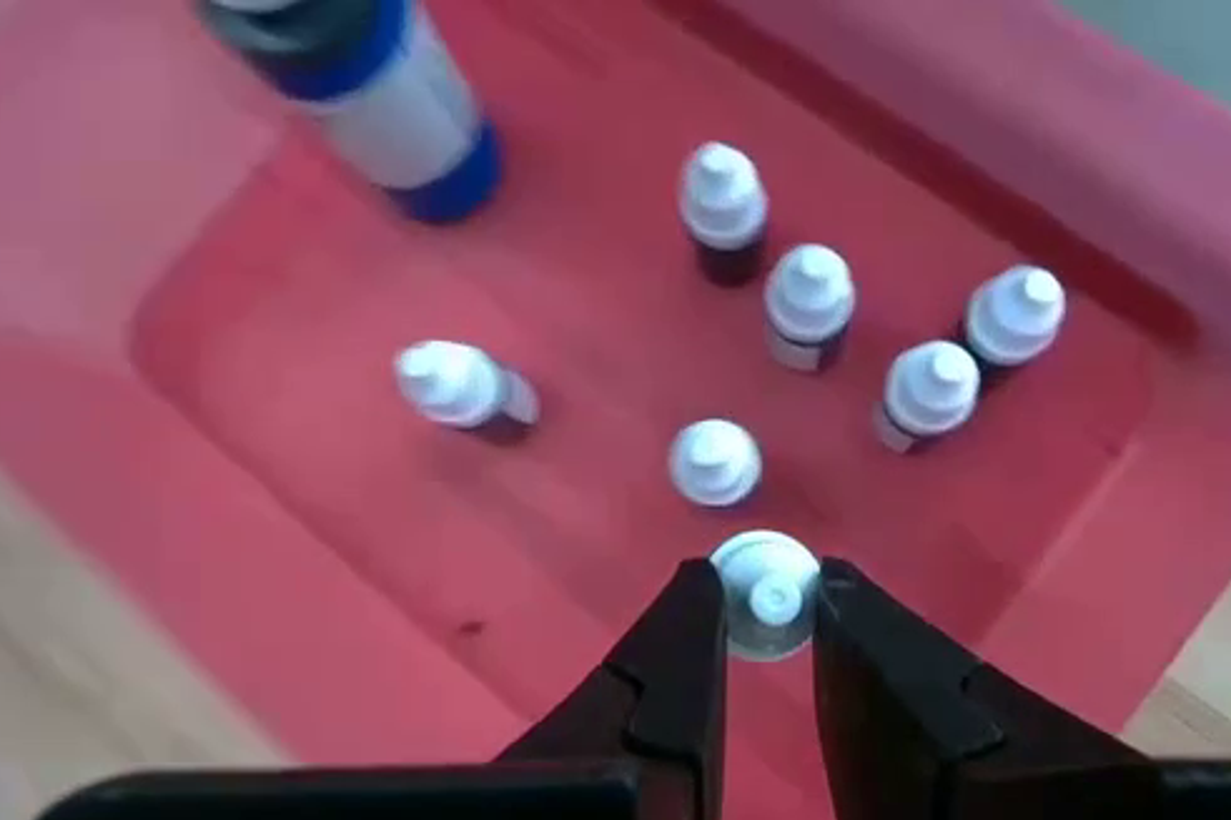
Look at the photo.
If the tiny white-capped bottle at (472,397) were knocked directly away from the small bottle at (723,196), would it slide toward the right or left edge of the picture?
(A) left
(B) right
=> (A)
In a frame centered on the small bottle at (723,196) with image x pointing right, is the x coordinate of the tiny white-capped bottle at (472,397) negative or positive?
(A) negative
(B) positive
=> (A)
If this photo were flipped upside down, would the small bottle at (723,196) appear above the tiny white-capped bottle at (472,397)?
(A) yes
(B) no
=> (B)
